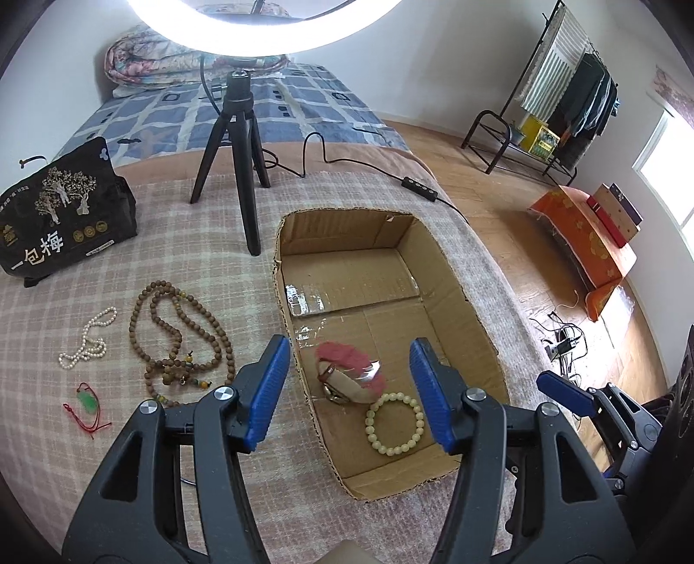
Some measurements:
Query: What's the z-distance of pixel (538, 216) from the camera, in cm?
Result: 133.1cm.
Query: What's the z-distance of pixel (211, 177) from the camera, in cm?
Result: 36.2cm.
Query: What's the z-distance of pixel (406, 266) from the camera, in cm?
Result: 33.8cm.
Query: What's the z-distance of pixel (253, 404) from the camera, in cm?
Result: 6.9cm.
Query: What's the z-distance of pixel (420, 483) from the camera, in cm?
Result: 14.0cm.
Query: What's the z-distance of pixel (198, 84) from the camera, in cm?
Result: 67.4cm.
